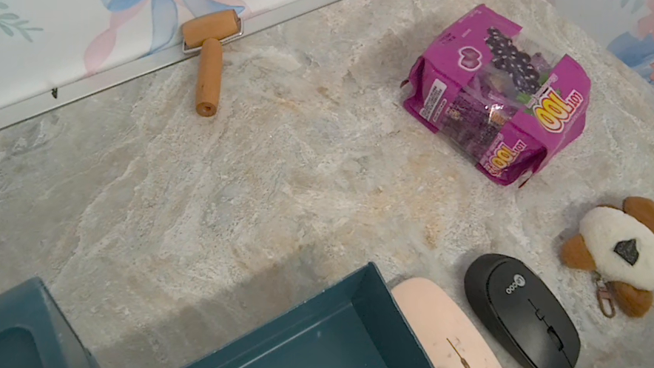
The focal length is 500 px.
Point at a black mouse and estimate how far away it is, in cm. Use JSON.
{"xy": [512, 299], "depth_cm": 38.8}
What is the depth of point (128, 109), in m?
0.47
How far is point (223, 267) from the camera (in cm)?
40.0
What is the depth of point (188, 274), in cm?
39.3
